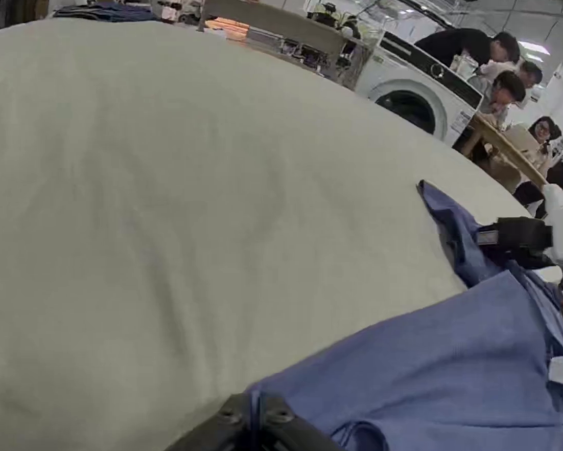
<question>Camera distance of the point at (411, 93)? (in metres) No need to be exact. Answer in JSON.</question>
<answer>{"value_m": 1.3}</answer>
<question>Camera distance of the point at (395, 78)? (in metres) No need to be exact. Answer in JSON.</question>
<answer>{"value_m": 1.2}</answer>
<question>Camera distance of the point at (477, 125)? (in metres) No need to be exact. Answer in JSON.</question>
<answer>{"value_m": 1.3}</answer>
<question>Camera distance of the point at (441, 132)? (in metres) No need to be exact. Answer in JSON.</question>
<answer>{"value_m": 1.3}</answer>
